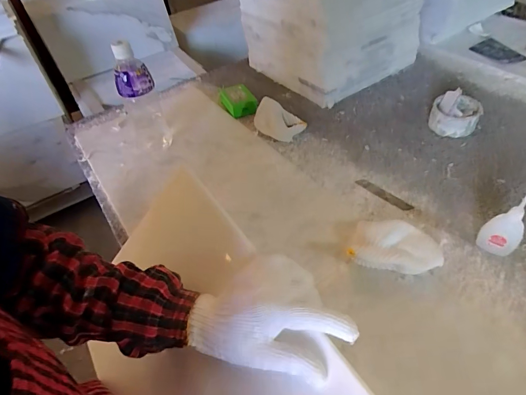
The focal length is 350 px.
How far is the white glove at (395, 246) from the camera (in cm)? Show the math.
Edges: (349, 242), (444, 260)
Actual size ≈ 13.2 cm
Size in the image = √((444 - 349)² + (260 - 242)²) = 97 px
Depth = focal length × actual size / size in the image = 350 × 13.2 / 97 = 47.6 cm
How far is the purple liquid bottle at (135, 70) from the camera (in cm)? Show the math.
Edges: (117, 40), (139, 96)
Actual size ≈ 10.5 cm
Size in the image = √((139 - 117)² + (96 - 40)²) = 60 px
Depth = focal length × actual size / size in the image = 350 × 10.5 / 60 = 61.2 cm
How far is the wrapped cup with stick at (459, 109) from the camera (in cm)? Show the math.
Edges: (429, 112), (483, 111)
Actual size ≈ 10.1 cm
Size in the image = √((483 - 429)² + (112 - 111)²) = 54 px
Depth = focal length × actual size / size in the image = 350 × 10.1 / 54 = 65.5 cm
